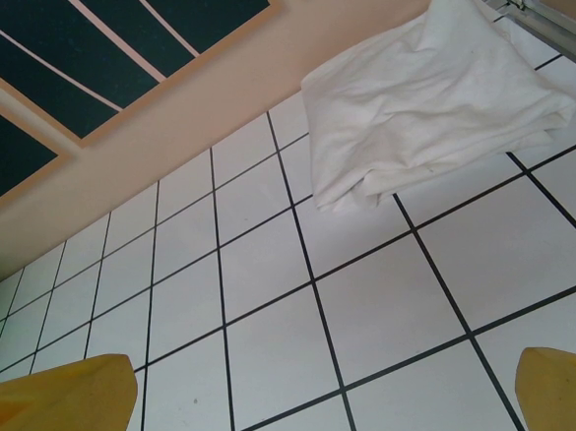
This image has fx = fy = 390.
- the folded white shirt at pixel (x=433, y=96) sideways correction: Right: 4.4 inches
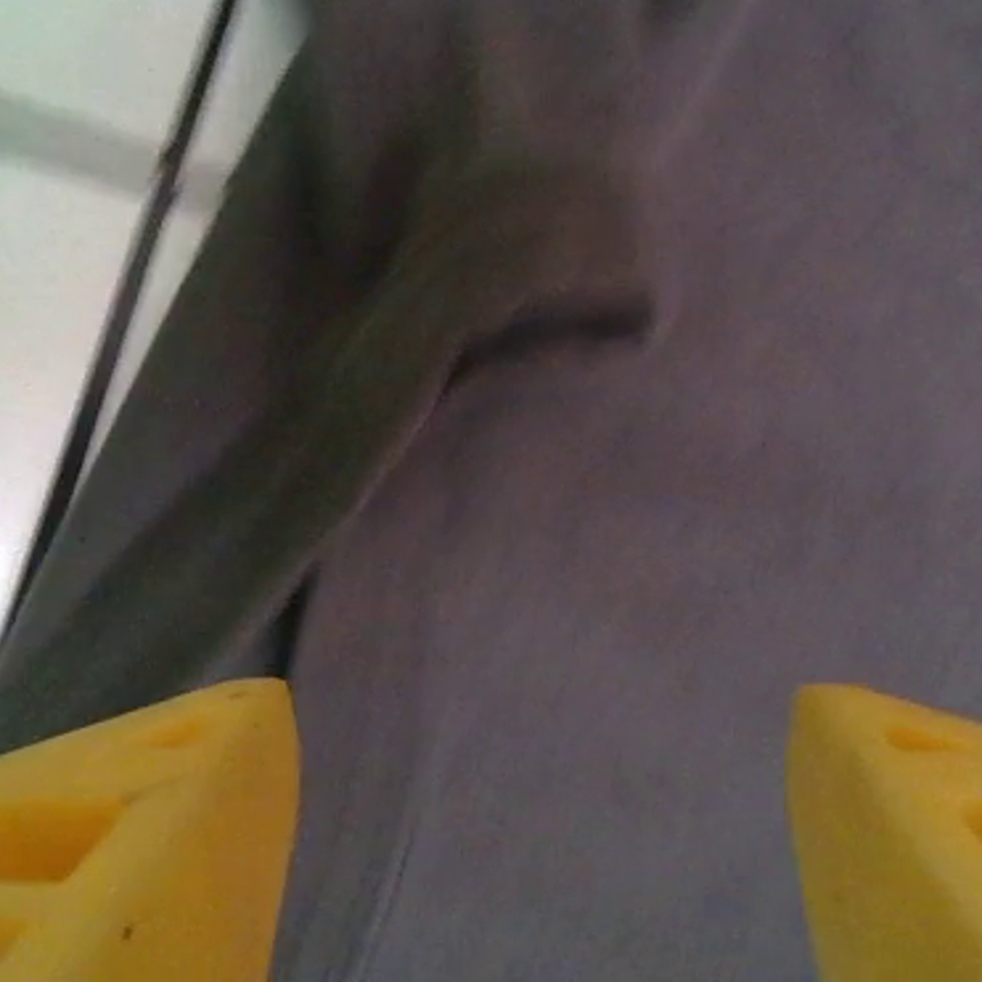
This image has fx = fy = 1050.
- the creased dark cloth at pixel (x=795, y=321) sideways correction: Right: 2.1 inches
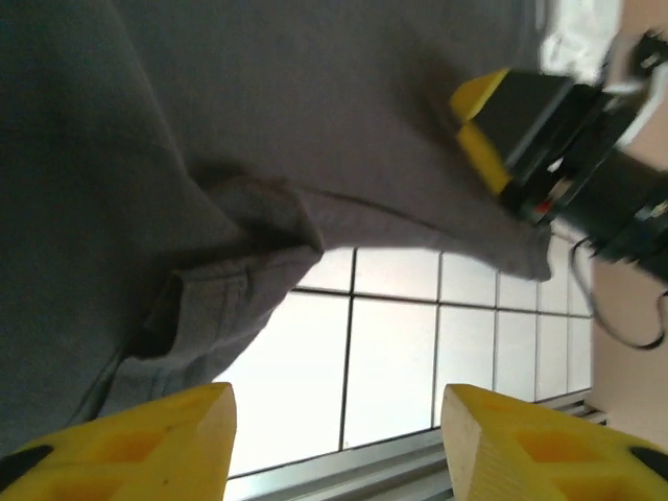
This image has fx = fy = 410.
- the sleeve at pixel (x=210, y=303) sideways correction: Left: 2.2 inches
